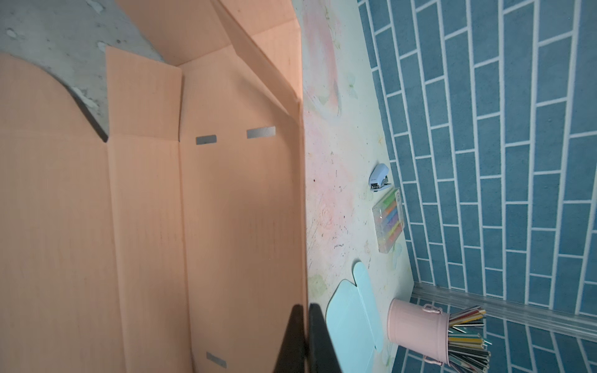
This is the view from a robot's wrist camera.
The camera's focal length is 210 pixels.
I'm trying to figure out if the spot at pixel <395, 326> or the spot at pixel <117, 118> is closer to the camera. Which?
The spot at pixel <117, 118>
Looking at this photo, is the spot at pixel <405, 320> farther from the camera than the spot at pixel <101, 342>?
Yes
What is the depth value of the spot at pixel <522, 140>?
16.3 inches
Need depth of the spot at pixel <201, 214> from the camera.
5.8 inches
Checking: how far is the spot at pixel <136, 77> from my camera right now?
4.8 inches
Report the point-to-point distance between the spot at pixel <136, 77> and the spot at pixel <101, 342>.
5.7 inches
